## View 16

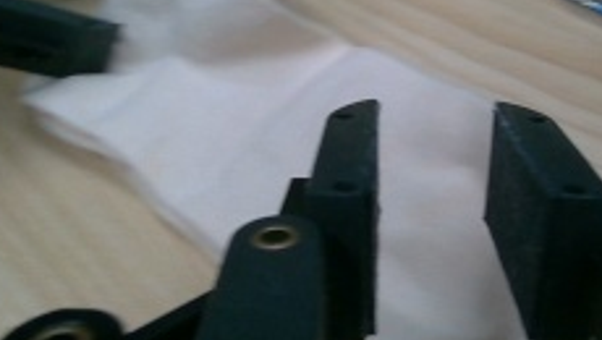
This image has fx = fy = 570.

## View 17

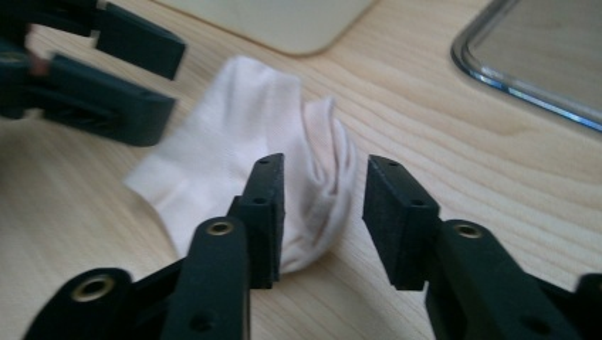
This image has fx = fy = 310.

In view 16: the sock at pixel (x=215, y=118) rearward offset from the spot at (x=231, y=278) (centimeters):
12.2
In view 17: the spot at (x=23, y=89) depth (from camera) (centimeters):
9.7
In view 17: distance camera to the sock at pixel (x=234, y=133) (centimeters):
13.1
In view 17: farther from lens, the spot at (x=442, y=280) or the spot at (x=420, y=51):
spot at (x=420, y=51)
